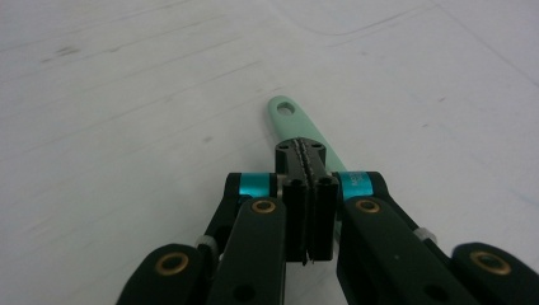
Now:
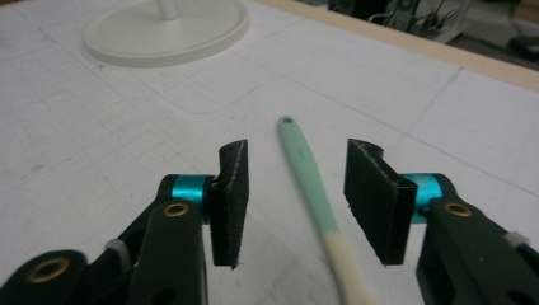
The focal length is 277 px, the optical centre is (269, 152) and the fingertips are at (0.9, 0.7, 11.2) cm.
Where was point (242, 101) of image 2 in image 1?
[378, 29]
